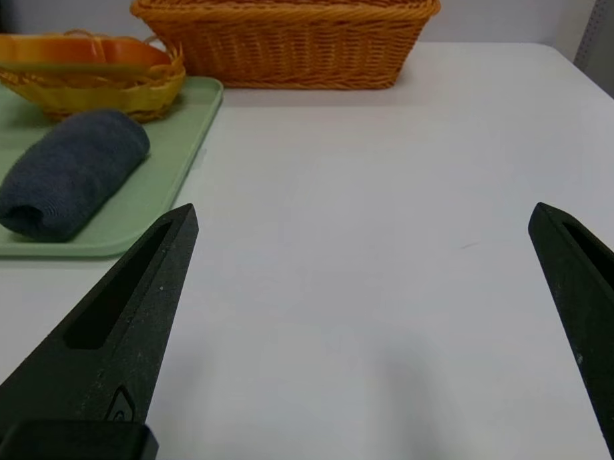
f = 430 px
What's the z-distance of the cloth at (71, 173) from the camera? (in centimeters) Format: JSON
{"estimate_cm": 27.0}
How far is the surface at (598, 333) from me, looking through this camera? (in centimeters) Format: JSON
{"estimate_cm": 8.3}
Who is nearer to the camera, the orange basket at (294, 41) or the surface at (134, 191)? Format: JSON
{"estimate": "surface at (134, 191)"}
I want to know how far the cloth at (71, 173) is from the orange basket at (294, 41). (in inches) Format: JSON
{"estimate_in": 9.6}
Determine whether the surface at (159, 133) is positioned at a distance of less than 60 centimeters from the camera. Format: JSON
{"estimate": true}
